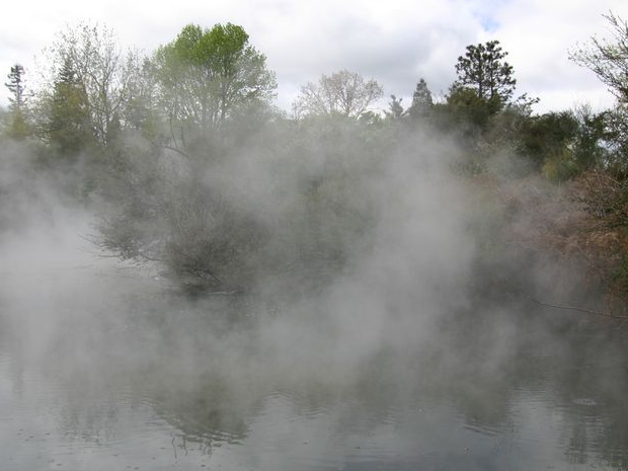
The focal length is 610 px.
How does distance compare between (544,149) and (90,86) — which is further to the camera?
(90,86)

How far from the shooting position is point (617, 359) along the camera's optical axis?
891 centimetres

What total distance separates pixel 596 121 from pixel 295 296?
6.15 m

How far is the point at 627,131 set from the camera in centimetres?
559

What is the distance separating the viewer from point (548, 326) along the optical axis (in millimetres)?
10584

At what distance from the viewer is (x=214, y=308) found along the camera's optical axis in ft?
37.8

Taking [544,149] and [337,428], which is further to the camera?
[544,149]

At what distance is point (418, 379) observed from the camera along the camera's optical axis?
301 inches

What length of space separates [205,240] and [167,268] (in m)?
1.45

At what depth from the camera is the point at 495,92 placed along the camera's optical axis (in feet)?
82.0

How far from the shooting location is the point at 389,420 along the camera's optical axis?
6.17 meters

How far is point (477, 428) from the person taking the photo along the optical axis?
19.7 feet

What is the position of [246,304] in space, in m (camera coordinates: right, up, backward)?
(-1.28, -1.30, -11.63)

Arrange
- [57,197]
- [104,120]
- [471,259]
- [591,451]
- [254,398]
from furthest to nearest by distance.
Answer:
[104,120]
[57,197]
[471,259]
[254,398]
[591,451]

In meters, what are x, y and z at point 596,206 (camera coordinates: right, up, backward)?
(3.14, 0.33, -6.85)

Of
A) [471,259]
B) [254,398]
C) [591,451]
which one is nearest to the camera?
[591,451]

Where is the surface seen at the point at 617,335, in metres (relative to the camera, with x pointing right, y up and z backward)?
(4.94, -1.63, -10.03)

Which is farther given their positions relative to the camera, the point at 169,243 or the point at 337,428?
the point at 169,243

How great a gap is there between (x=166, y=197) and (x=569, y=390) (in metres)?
7.78

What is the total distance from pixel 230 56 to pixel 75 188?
7.77 meters

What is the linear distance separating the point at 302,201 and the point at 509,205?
12.3ft

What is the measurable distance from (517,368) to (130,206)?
7.74 m

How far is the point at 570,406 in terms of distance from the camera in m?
6.80
